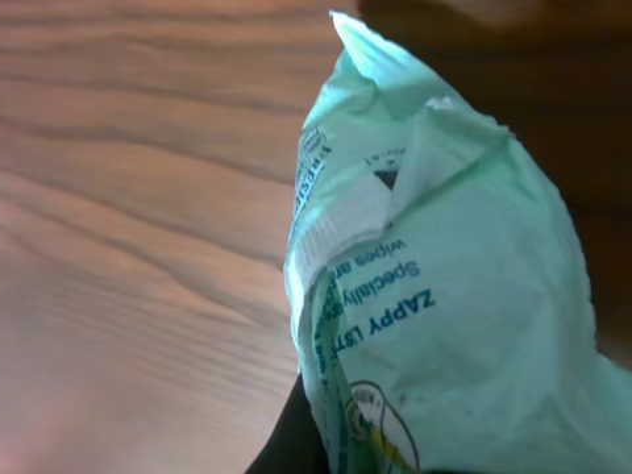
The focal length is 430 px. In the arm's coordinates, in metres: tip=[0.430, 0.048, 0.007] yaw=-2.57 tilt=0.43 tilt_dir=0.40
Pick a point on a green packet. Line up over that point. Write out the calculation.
Green packet: pixel (461, 381)
Where the gripper would land: (382, 348)
Error right in the image ≈ 0.025 m
Error up in the image ≈ 0.026 m, after correcting for the viewing angle (in raw pixels, the point is below the landing spot)
Image right, in the arm's axes = (cos(yaw), sin(yaw)) = (cos(-2.57), sin(-2.57)) = (-0.841, -0.541)
Image up, in the arm's axes = (-sin(yaw), cos(yaw)) = (0.541, -0.841)
Move = error right × image right + error up × image up = 0.025 × (-0.841, -0.541) + 0.026 × (0.541, -0.841) = (-0.007, -0.035) m
Target = tip + move = (0.430, 0.048) + (-0.007, -0.035) = (0.423, 0.013) m
Distance to move = √((-0.007)² + (-0.035)²) = 0.036 m
Lined up before the move (within 0.02 m)? 0.036 ≥ 0.02, so no
